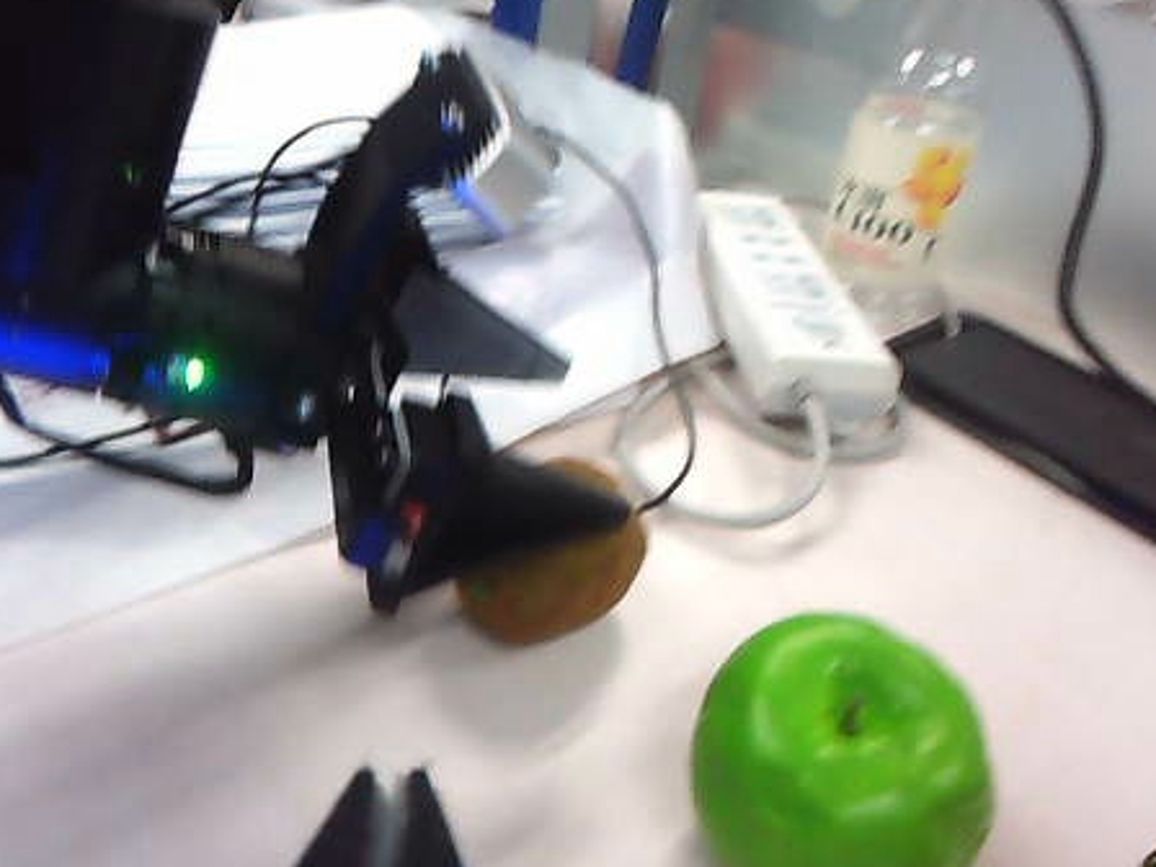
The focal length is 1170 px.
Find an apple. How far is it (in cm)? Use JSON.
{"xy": [839, 752], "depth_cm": 29.6}
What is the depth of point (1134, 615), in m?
0.45
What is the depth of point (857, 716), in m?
0.31
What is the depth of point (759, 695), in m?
0.31
